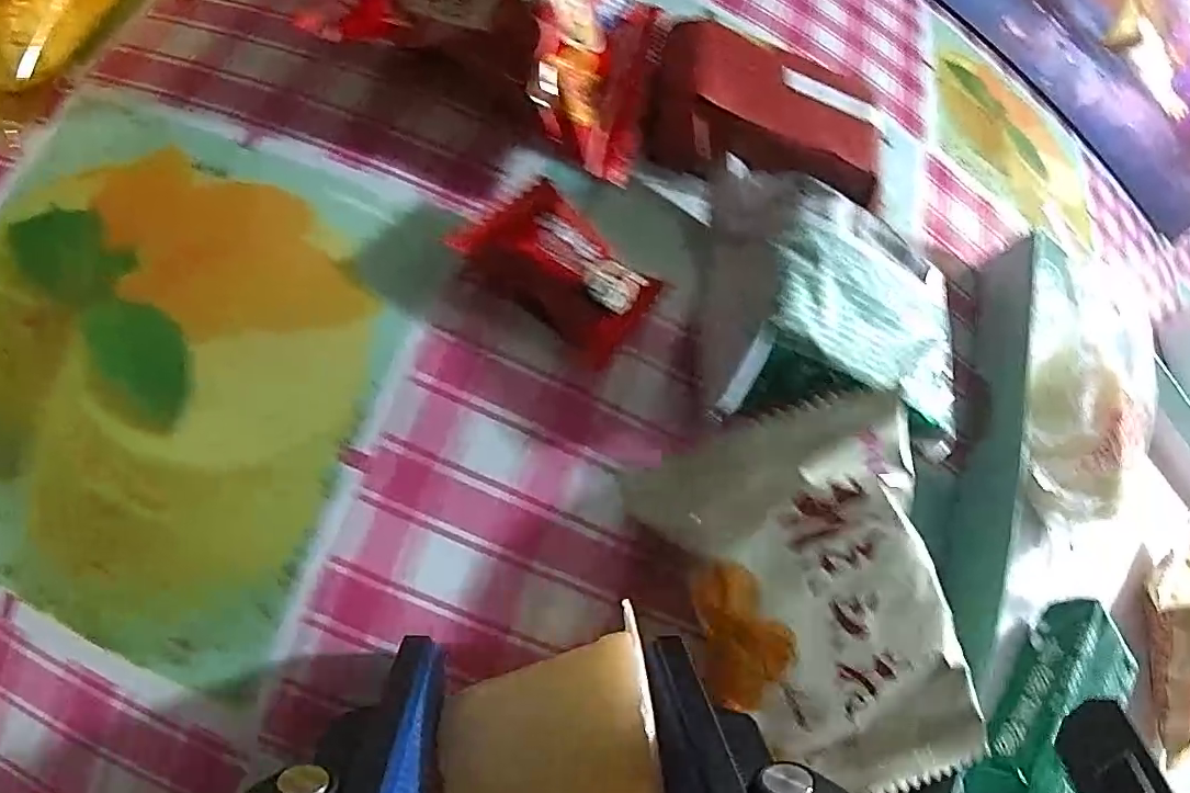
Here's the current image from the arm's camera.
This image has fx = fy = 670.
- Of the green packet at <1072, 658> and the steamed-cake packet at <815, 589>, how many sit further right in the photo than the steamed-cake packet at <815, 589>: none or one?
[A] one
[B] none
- A
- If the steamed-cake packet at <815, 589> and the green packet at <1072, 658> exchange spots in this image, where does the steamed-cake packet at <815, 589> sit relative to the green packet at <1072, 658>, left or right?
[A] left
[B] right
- B
